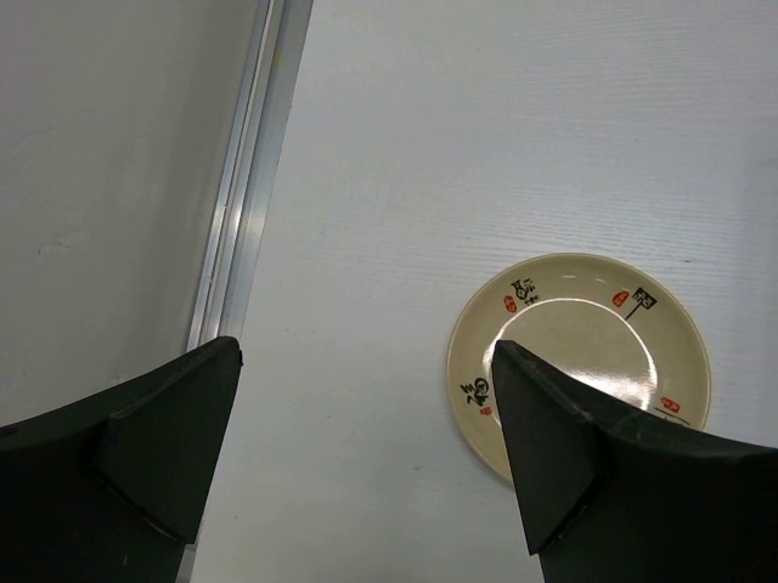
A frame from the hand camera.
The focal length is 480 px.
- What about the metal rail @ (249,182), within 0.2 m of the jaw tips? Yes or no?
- no
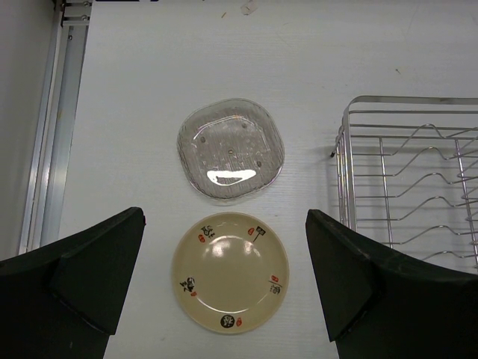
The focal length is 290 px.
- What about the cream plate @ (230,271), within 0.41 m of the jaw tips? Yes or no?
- yes
